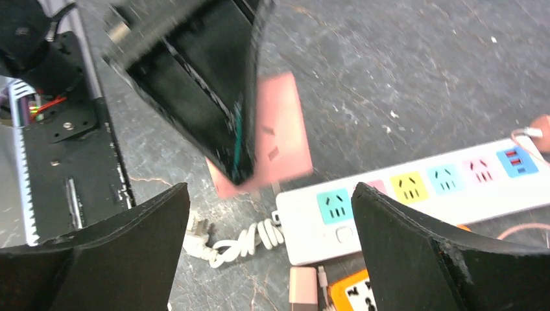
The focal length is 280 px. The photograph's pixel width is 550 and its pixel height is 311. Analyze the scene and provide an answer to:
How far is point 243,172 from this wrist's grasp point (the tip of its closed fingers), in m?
0.017

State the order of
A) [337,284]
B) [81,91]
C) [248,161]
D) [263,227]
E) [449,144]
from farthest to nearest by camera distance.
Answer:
[81,91]
[449,144]
[263,227]
[337,284]
[248,161]

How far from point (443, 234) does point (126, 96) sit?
440 mm

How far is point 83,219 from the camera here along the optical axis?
1.131 ft

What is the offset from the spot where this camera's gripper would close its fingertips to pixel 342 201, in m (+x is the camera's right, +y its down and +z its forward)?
(0.077, 0.032, 0.154)

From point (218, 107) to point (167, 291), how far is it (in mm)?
86

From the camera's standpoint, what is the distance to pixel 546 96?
1.211 ft

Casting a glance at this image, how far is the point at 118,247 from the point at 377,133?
34.1 cm

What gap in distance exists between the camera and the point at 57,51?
1.255 ft

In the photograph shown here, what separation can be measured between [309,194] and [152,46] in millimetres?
230

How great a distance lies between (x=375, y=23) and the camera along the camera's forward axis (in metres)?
0.434

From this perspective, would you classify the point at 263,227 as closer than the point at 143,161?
Yes

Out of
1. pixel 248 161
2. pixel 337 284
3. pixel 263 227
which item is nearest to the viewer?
pixel 248 161

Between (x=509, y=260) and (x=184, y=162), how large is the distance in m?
0.353

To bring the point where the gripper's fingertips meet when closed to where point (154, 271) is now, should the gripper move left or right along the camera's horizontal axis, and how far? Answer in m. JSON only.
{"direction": "left", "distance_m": 0.043}

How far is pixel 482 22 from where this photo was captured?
42.2 centimetres

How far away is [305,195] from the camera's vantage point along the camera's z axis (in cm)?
30.9

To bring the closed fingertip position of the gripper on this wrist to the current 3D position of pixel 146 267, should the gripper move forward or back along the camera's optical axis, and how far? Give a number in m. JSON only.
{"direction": "back", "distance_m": 0.052}

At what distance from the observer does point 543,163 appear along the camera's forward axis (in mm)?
305

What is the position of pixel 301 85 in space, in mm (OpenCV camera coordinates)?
(40, -101, 399)

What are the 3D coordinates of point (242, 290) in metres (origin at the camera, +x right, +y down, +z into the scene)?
(-0.034, 0.147, 0.305)

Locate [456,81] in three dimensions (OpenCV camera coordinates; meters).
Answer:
(0.254, -0.105, 0.386)

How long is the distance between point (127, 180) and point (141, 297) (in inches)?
12.00

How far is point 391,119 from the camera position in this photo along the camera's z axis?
37.0 centimetres

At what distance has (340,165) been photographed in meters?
0.351

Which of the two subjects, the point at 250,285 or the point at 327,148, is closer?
the point at 250,285
